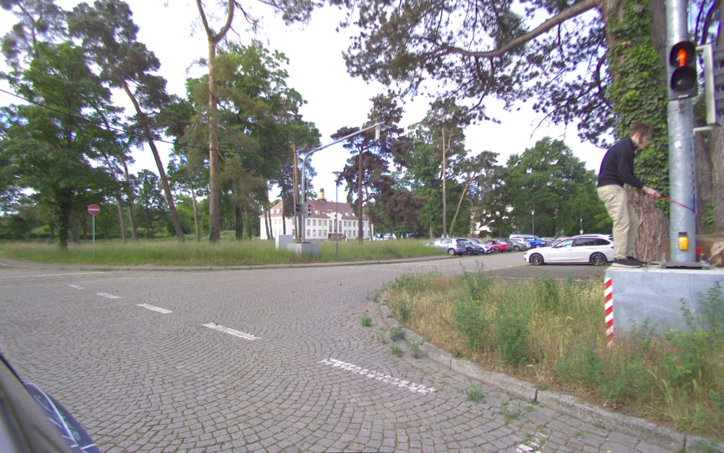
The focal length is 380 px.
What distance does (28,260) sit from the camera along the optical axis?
24.6 m

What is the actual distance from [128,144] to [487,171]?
65.3m

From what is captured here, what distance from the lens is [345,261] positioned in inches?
903

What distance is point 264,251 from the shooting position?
72.7 feet

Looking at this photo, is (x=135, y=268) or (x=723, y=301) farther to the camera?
(x=135, y=268)

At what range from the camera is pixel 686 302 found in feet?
12.0

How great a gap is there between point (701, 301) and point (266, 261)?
19639 mm

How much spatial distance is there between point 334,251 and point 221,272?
721cm

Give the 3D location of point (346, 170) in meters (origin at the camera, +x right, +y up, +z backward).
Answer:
(-0.98, 5.46, -38.86)

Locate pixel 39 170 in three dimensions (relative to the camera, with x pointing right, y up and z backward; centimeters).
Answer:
(-2064, 344, -2445)

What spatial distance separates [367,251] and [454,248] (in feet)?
31.7

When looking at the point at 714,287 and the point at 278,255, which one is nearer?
the point at 714,287

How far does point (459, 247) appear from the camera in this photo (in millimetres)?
30989

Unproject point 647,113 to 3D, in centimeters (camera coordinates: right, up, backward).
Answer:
(514, 192, -665)

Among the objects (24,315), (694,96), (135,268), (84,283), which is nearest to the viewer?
(694,96)

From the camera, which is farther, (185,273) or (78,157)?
(78,157)

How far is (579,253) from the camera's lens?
1893 cm

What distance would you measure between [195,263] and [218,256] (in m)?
1.23

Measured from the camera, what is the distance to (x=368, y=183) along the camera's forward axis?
113ft

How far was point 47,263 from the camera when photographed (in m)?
22.4

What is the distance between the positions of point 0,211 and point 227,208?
7741cm

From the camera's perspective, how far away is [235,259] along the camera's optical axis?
2104cm

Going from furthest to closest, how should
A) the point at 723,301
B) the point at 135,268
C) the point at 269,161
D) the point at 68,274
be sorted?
the point at 269,161 > the point at 135,268 > the point at 68,274 > the point at 723,301
